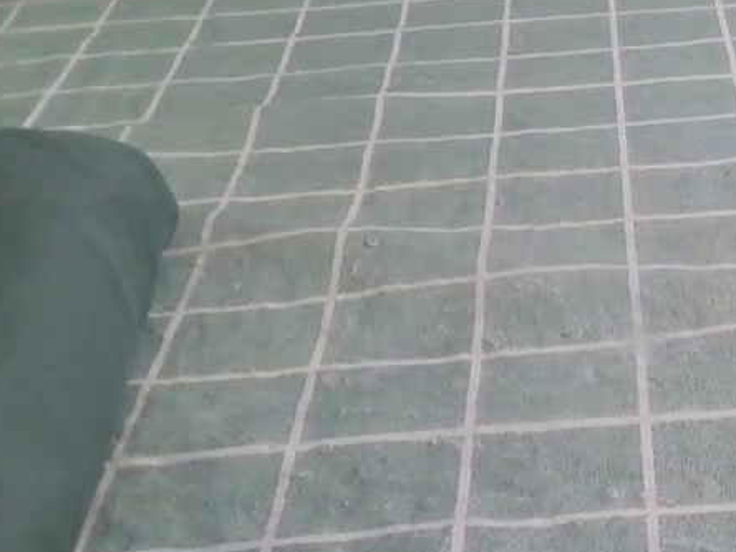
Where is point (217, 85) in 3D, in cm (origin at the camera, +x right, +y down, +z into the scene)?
(-6.3, -8.2, 68.5)

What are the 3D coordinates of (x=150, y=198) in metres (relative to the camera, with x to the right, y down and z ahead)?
(-0.067, -0.024, 0.498)

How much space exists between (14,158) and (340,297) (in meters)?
0.10

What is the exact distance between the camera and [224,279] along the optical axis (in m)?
0.52

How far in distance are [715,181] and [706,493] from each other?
18.7 cm

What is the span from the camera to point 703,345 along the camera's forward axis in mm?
436

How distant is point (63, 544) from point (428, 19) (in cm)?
40.7

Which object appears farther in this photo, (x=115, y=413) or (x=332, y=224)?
(x=332, y=224)

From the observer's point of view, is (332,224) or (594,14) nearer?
(332,224)

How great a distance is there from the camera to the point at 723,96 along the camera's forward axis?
599 mm

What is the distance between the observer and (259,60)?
27.76 inches

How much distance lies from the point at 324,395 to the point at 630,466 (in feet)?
0.32

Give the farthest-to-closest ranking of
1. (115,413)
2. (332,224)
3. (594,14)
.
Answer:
(594,14) → (332,224) → (115,413)

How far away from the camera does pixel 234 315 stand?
19.48 inches

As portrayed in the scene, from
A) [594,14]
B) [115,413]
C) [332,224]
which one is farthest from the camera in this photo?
[594,14]

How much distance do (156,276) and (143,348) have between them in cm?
2.5

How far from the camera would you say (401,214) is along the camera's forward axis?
544 mm

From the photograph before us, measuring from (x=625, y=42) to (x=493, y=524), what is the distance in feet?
1.13

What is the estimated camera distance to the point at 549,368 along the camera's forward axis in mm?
437

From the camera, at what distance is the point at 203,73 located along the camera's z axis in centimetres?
70.1

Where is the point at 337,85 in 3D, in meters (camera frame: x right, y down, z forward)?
(-0.012, -0.082, 0.666)

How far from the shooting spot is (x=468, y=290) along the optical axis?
1.586ft
